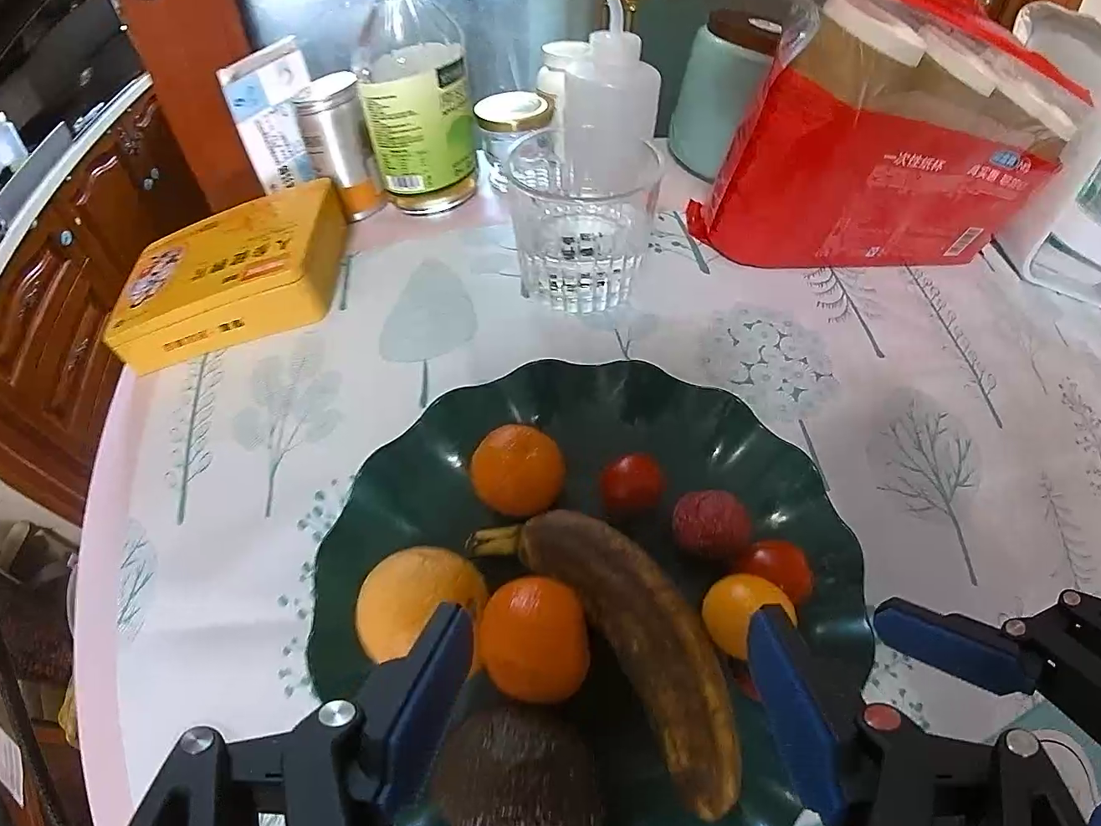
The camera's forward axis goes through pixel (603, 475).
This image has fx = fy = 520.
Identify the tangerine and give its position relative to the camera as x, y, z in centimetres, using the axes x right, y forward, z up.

(-2.3, 16.7, -5.3)

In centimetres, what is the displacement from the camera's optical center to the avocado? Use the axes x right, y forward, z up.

(-2.6, 13.7, -9.7)

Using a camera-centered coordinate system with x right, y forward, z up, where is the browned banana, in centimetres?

(1.7, 18.0, -6.2)

